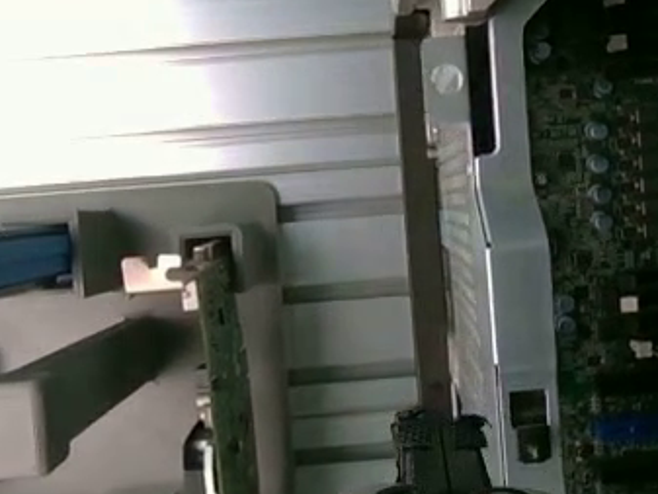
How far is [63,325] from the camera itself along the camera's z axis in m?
0.379

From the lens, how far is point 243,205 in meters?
0.371

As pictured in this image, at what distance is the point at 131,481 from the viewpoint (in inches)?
15.01

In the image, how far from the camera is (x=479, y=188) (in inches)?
8.48

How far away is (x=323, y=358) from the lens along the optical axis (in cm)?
37.7

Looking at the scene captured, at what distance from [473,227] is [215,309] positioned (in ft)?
0.404

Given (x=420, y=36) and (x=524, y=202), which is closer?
(x=524, y=202)

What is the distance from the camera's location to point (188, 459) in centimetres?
30.4

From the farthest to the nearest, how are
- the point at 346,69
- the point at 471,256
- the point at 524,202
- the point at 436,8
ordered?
the point at 346,69 > the point at 436,8 > the point at 471,256 > the point at 524,202

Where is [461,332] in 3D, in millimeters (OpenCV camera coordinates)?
(51, 33, 292)

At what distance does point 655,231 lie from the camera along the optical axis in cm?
33.9

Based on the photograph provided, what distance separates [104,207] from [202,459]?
0.449ft

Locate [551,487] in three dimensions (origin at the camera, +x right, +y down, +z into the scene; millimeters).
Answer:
(60, 65, 204)

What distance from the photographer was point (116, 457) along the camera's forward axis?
1.250 ft

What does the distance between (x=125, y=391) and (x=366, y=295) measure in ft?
0.382

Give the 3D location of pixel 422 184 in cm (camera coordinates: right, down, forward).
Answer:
(4.3, -2.9, 34.9)

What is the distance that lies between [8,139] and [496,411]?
0.925ft

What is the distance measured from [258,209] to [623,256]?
6.78 inches

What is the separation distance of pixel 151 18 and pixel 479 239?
0.756 ft

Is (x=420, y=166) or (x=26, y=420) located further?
(x=420, y=166)

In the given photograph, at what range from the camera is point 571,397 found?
352 mm

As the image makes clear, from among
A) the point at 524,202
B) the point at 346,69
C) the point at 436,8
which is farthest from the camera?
the point at 346,69
